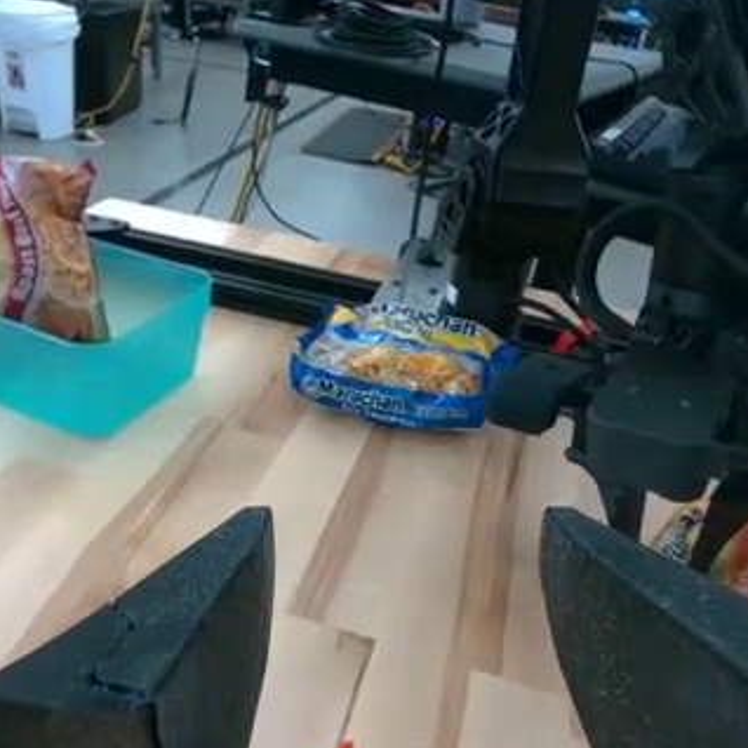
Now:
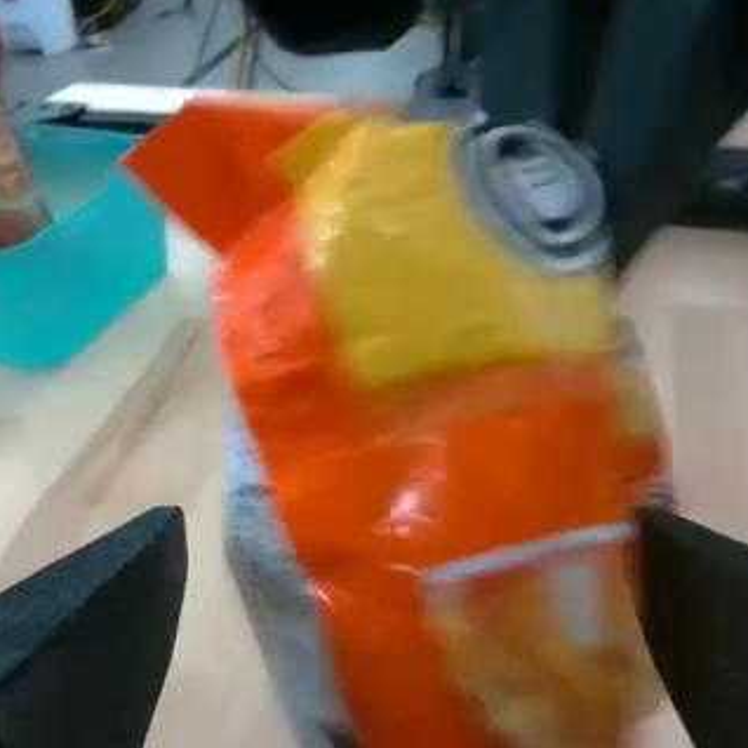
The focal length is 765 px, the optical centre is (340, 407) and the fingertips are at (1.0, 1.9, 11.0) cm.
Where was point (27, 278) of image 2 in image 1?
[93, 367]
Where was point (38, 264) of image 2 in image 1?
[104, 357]
